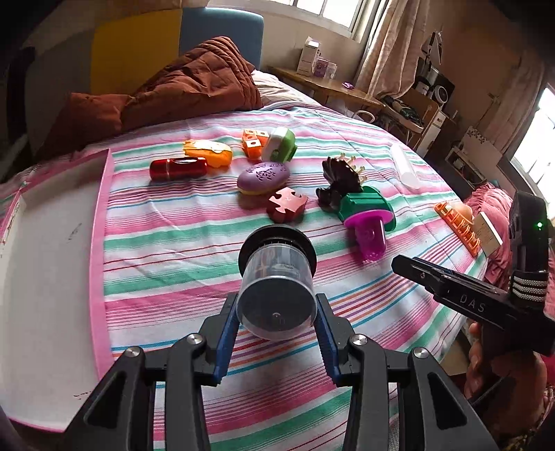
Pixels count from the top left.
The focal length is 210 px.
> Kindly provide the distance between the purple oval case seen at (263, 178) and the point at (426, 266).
18.9 cm.
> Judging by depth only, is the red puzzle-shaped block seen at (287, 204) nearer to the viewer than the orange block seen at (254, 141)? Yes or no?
Yes.
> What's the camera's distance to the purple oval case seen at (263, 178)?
22.9 cm.
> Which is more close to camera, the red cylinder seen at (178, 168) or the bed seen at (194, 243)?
The bed.
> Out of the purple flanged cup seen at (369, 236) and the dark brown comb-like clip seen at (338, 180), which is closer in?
The purple flanged cup.
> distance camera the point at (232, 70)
38.1 cm.
